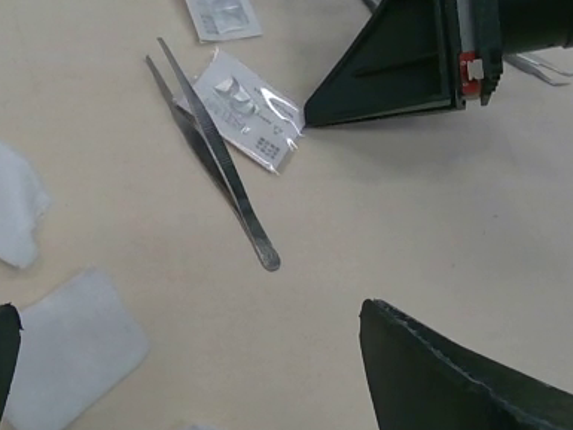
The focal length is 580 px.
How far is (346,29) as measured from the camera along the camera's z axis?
0.390 meters

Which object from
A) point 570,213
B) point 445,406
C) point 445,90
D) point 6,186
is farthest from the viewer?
point 570,213

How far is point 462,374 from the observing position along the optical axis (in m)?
0.098

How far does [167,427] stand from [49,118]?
15.4 cm

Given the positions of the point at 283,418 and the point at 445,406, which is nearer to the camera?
the point at 445,406

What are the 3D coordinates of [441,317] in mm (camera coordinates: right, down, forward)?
(82, 55, 322)

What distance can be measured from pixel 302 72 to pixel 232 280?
14.6 cm

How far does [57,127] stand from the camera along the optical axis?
0.885ft

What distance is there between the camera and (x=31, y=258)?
23.7cm

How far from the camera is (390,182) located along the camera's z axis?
0.349 metres

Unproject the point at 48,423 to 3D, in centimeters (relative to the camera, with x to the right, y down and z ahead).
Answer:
(-9.2, 8.1, 21.4)

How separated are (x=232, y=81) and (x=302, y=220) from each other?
0.297 feet

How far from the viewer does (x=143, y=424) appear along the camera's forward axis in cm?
23.2

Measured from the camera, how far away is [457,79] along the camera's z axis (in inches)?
11.56

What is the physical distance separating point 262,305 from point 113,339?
0.073m

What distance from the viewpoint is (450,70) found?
0.965 ft

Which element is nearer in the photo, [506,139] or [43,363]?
[43,363]

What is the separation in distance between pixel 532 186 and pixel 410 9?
16.4 cm

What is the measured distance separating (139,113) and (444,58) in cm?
15.4

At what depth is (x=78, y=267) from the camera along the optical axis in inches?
9.72

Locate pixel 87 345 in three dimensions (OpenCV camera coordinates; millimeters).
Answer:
(-83, 54, 233)

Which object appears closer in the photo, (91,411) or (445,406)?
(445,406)

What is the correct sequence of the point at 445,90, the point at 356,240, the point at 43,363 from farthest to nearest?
the point at 356,240
the point at 445,90
the point at 43,363
